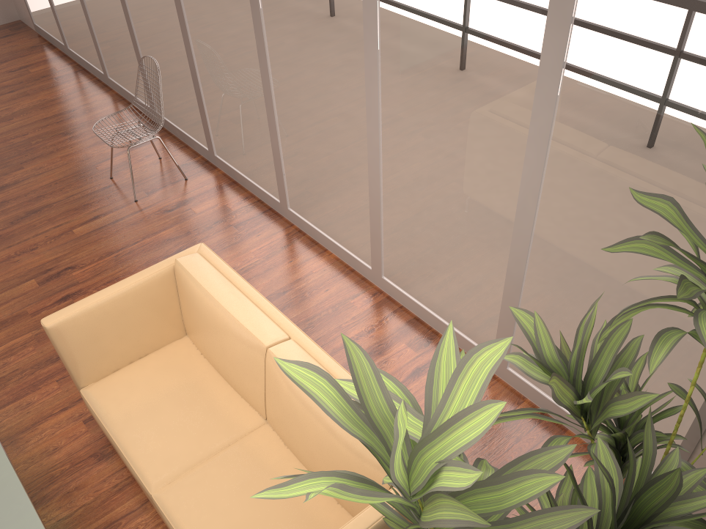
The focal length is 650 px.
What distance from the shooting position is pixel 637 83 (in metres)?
2.21

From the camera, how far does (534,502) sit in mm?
2967

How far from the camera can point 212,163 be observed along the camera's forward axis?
5477 millimetres

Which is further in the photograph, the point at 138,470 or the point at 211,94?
the point at 211,94

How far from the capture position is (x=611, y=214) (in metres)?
2.51

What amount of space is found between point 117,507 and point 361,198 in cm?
213

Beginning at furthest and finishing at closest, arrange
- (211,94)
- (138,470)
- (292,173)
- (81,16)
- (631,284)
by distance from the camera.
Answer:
1. (81,16)
2. (211,94)
3. (292,173)
4. (138,470)
5. (631,284)

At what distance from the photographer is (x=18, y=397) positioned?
142 inches

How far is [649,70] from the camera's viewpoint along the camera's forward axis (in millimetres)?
2158

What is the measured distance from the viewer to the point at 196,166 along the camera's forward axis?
17.9 ft

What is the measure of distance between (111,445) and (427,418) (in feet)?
8.76

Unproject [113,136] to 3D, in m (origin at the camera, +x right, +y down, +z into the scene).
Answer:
(-1.80, -0.95, 4.97)

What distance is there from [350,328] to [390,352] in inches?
12.3

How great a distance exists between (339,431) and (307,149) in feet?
7.27

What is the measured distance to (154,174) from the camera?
5393 mm

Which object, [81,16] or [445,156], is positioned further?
[81,16]

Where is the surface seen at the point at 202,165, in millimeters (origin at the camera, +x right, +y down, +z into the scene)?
(-1245, -817, 5465)

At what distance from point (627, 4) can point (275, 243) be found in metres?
2.93

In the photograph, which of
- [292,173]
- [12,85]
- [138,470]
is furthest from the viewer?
[12,85]

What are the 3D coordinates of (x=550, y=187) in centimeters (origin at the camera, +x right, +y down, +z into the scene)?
(81, -31, 269)

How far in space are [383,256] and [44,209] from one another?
282 centimetres

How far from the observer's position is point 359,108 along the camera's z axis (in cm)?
350

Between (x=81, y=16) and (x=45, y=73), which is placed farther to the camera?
(x=45, y=73)
